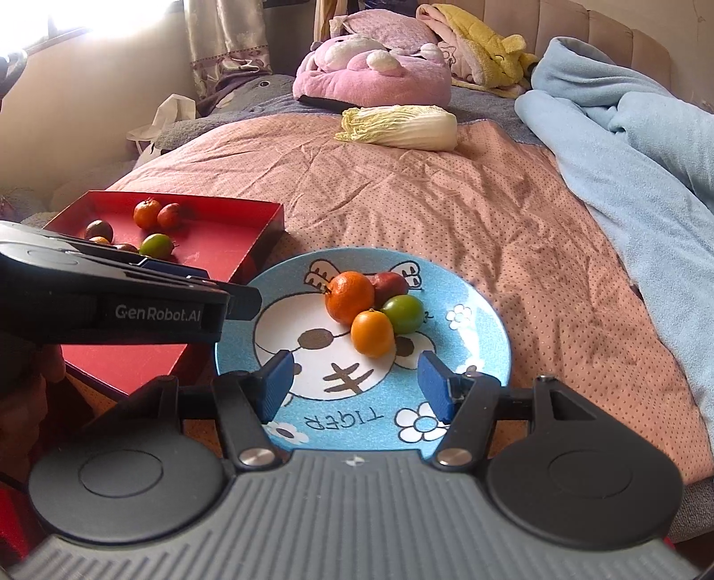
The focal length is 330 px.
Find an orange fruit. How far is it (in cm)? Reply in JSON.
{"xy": [350, 291], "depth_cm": 24.3}
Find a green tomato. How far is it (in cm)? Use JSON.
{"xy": [405, 308], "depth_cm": 24.4}
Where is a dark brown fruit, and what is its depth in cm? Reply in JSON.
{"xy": [100, 228], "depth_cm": 29.7}
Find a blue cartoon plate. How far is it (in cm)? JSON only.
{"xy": [348, 399], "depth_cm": 20.7}
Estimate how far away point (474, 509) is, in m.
0.041
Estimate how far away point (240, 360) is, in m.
0.213
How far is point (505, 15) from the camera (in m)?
1.229
